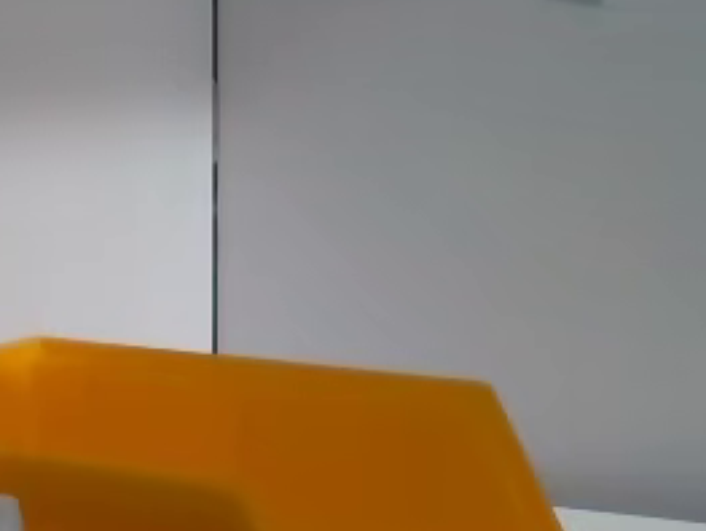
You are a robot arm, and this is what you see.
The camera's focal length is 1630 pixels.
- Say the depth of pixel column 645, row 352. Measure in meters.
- I'd say 0.814 meters.
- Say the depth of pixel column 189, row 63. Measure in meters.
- I'd say 0.851 meters.
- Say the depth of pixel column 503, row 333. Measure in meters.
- I'd say 0.837 meters.
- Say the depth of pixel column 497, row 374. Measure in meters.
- I'd say 0.840 meters.
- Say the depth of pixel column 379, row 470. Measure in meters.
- I'd say 0.523 meters.
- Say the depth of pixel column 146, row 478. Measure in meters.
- I'd say 0.403 meters.
